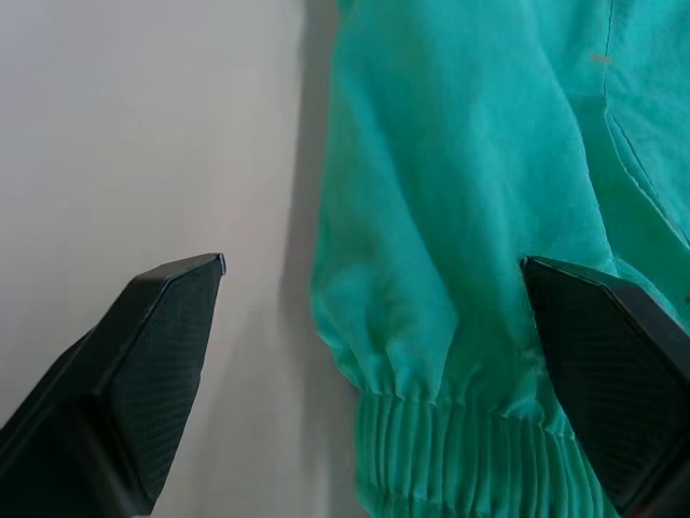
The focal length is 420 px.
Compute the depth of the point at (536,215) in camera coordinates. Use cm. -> 10.8cm
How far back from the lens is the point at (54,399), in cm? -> 5.6cm
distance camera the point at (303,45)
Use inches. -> 6.3in
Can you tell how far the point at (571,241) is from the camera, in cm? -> 10.6cm
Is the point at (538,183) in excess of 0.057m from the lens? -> yes
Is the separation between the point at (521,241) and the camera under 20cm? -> yes
